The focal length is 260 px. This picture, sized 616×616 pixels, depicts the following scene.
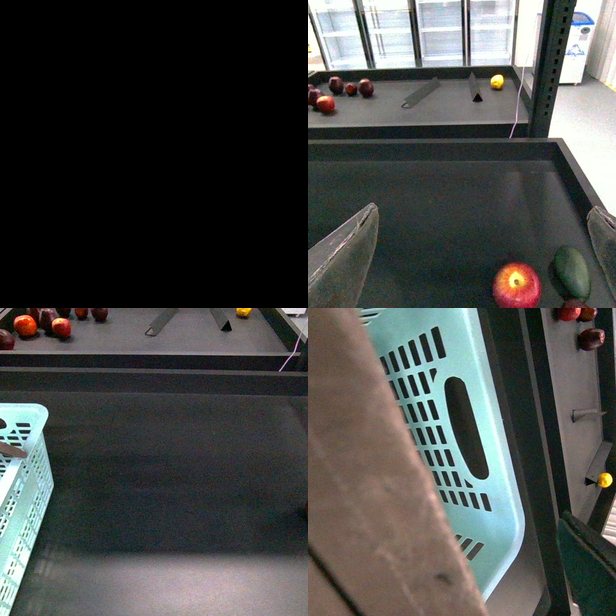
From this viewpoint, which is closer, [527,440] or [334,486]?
[334,486]

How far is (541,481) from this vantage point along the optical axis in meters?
0.653

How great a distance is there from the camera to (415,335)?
280 mm

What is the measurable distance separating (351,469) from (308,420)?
18 millimetres

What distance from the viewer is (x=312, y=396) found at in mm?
73

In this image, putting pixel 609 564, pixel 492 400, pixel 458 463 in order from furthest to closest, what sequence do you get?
pixel 458 463, pixel 492 400, pixel 609 564

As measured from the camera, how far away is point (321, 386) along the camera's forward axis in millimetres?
74

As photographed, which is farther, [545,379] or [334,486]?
[545,379]

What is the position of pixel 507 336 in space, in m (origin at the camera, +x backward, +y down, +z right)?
(-0.530, -0.259, 0.093)

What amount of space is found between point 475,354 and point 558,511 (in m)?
0.685

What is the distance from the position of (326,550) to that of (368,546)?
0.039ft

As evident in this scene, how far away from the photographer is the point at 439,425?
313 millimetres

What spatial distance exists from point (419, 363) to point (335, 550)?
0.257 meters

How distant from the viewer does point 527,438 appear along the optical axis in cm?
61.7

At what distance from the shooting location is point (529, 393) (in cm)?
56.1

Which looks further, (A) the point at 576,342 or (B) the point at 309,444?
(A) the point at 576,342

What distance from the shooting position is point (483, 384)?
24.3 centimetres

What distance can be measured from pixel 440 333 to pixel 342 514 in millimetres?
228

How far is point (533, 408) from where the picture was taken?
57.3 cm

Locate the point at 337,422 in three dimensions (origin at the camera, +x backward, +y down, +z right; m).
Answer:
(-0.076, -0.012, -0.037)

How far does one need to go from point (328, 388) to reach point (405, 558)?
0.059 metres

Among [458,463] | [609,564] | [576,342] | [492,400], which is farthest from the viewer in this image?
[576,342]

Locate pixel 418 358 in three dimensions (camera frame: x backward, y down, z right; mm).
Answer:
(-289, -117, -49)
